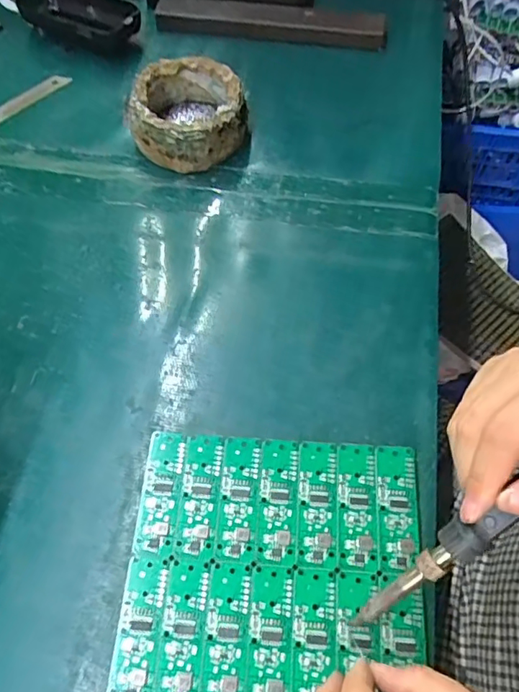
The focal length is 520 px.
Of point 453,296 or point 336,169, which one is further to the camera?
point 453,296

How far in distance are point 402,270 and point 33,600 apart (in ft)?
1.00

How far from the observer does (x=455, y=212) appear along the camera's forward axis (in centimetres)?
92.7

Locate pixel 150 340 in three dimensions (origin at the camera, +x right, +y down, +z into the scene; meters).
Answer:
(-0.073, -0.003, 0.346)

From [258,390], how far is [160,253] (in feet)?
0.42

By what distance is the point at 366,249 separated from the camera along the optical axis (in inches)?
14.79

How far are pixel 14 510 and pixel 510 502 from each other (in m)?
0.26

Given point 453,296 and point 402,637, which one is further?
point 453,296

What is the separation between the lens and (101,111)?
1.460 ft

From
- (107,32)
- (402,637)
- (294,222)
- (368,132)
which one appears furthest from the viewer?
(107,32)

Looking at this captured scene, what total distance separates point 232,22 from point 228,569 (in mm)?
456

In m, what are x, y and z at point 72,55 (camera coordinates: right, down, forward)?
(-0.166, -0.256, 0.474)

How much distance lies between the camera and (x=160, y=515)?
0.908 ft

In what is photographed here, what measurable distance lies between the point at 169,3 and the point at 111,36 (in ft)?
0.20

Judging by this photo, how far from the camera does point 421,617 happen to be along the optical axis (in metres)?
0.25

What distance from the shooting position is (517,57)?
90.0 cm

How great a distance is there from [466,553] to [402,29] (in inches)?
18.28

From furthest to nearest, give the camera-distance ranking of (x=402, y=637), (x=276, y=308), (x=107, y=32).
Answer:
(x=107, y=32), (x=276, y=308), (x=402, y=637)

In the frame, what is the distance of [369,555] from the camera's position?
0.869ft

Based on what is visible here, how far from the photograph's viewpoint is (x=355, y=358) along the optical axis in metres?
0.34

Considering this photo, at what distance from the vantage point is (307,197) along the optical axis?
39.9 centimetres

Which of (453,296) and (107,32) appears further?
(453,296)

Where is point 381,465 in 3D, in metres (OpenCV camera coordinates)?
(0.069, 0.068, 0.289)
